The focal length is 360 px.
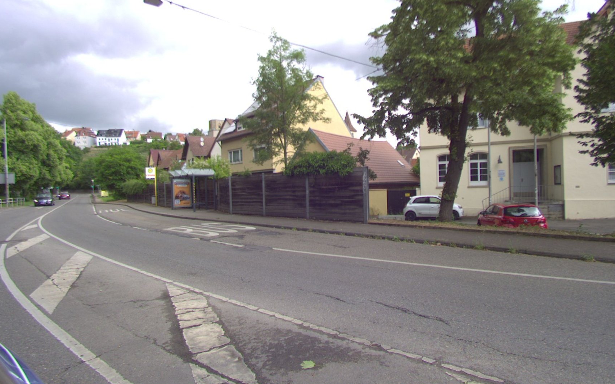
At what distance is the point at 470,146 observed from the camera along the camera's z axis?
43.5 ft

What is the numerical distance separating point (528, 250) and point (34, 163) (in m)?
59.6

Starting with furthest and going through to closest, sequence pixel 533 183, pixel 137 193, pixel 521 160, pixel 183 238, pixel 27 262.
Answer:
pixel 137 193, pixel 521 160, pixel 533 183, pixel 183 238, pixel 27 262

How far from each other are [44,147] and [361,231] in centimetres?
5647

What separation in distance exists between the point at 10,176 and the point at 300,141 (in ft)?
144

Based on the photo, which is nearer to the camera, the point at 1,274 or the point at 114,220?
the point at 1,274

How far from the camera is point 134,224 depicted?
18078mm

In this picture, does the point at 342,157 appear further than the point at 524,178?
No

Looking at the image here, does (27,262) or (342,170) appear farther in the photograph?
(342,170)

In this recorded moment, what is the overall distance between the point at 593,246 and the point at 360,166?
930 cm

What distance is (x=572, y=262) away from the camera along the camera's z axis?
22.8 feet

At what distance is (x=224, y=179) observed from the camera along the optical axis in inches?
810

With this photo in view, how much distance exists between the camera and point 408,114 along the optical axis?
49.6ft

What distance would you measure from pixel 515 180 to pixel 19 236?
2643 centimetres

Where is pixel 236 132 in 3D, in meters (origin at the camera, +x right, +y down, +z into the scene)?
(-7.46, -5.99, 37.27)

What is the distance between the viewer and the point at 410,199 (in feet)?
75.2

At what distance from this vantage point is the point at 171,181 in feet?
98.2

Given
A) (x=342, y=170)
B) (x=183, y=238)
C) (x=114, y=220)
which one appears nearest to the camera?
(x=183, y=238)

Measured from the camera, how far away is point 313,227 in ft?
42.4

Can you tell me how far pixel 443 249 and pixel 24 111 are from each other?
6064 centimetres

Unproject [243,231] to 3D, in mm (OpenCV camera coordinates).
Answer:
(-2416, 1421, 13502)

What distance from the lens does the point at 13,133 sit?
48236mm

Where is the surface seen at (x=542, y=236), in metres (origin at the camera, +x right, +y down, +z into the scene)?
(6.03, 1.11, 9.31)
